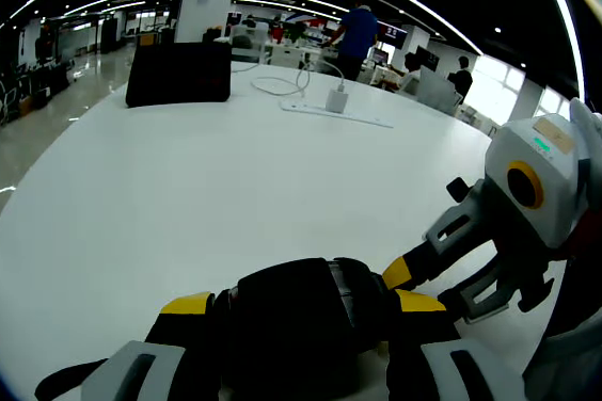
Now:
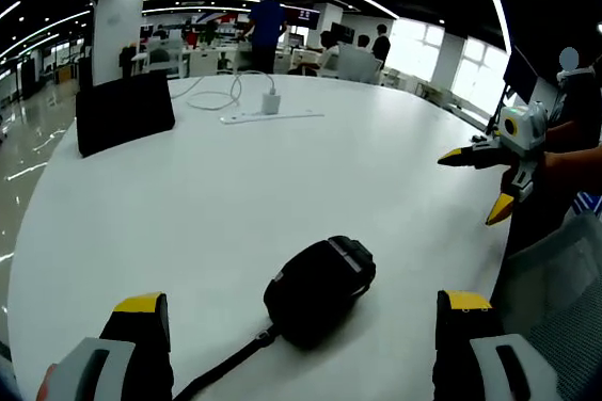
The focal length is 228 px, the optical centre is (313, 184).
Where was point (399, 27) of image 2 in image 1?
[482, 64]
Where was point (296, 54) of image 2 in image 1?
[378, 72]
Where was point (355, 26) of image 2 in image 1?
[440, 55]
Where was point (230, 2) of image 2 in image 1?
[320, 7]
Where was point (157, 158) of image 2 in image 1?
[197, 123]
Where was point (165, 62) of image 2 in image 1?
[247, 49]
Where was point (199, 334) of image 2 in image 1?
[146, 312]
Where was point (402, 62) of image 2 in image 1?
[481, 102]
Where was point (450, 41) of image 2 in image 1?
[529, 87]
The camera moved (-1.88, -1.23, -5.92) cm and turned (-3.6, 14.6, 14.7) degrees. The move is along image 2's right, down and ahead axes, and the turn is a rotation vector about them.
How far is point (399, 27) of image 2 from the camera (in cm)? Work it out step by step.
In image 1: (482, 64)
Lens distortion: too large to triangulate
Depth by eye: about 485.4 cm
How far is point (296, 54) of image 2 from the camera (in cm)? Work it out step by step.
In image 1: (378, 72)
Lens distortion: too large to triangulate
Depth by eye: about 327.4 cm
